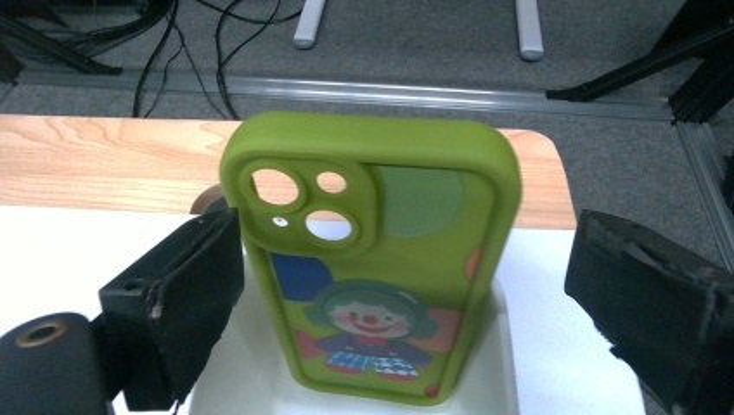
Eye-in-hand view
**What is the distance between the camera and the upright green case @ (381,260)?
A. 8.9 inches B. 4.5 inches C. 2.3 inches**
B

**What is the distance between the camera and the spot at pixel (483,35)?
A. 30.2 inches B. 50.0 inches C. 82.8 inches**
B

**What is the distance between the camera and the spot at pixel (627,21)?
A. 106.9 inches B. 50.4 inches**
B

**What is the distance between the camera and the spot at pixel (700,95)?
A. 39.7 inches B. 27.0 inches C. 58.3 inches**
A

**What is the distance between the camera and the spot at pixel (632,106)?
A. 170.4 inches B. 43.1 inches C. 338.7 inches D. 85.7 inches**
B

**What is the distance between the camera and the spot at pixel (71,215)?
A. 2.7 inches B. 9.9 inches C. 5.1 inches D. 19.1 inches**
B

